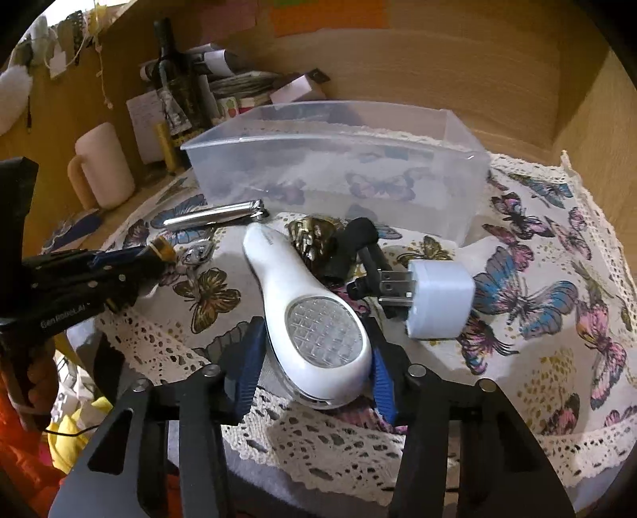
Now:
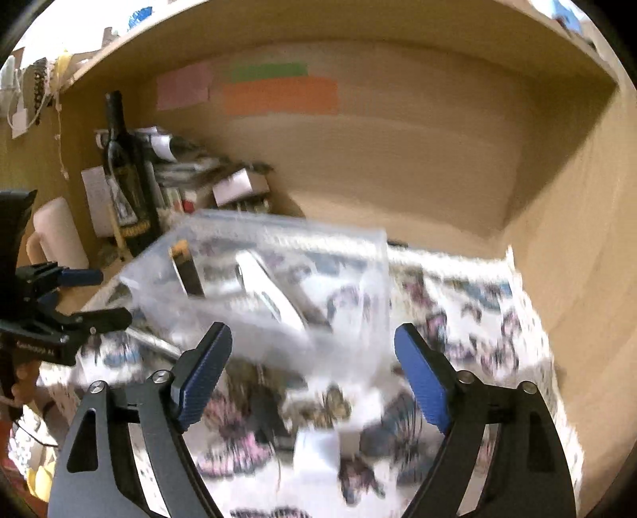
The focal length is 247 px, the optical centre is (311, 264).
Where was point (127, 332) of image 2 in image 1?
[182, 217]
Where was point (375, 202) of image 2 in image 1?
[432, 105]
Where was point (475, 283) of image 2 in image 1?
[536, 179]
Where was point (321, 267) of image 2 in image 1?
[390, 154]
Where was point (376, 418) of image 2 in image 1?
[480, 269]
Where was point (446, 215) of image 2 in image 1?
[500, 121]
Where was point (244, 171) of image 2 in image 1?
[302, 77]
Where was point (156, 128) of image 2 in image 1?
[209, 45]
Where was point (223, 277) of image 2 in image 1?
[289, 163]
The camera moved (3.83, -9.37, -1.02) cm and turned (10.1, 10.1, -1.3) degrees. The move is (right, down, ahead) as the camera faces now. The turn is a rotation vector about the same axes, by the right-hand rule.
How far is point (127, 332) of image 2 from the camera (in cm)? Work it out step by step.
Match in image 1: (182, 217)
Lens distortion: too large to triangulate
Estimated depth ≈ 22.3 cm
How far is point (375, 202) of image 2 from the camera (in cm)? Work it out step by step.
Match in image 1: (432, 105)
Lens distortion: too large to triangulate
Estimated depth ≈ 39.0 cm
